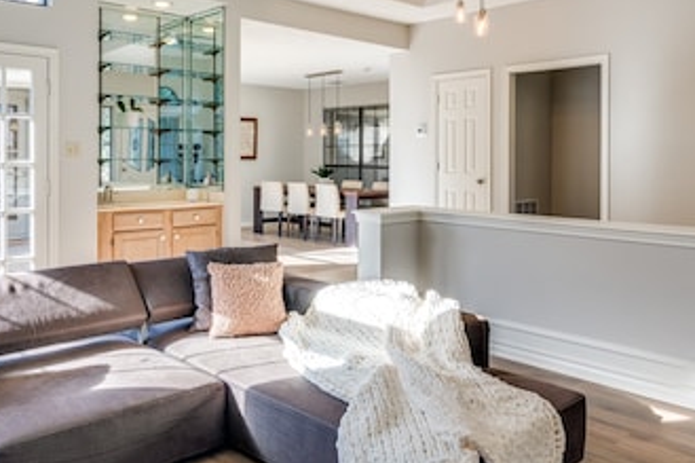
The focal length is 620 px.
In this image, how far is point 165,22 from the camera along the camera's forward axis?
17.4ft

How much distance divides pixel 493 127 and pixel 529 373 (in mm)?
3054

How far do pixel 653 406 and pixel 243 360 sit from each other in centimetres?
217

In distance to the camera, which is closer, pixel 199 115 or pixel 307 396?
pixel 307 396

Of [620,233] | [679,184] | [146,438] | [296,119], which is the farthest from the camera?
[296,119]

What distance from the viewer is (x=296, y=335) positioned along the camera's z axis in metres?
3.07

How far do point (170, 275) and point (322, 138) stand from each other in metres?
8.47

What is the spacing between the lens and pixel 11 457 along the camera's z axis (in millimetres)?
2169

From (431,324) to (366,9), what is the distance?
4.24 m

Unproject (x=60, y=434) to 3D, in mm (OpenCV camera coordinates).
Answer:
(-1036, 718, 2274)

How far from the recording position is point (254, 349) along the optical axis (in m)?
3.10

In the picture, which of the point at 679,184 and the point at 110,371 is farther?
the point at 679,184

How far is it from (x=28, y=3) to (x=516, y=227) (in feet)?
12.1

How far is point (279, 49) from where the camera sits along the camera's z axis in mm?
7183

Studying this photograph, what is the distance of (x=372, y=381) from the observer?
93.2 inches

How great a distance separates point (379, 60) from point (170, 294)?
5.43m

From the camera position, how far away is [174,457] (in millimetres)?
2642

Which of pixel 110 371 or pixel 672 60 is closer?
pixel 110 371

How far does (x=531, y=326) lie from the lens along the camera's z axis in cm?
418

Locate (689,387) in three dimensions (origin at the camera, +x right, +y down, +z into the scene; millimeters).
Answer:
(1782, 797, 3518)

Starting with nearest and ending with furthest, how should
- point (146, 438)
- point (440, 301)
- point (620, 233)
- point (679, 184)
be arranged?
point (146, 438)
point (440, 301)
point (620, 233)
point (679, 184)

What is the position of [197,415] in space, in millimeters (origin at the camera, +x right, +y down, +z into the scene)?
(-638, 760, 2693)

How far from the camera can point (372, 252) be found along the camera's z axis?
4527 mm
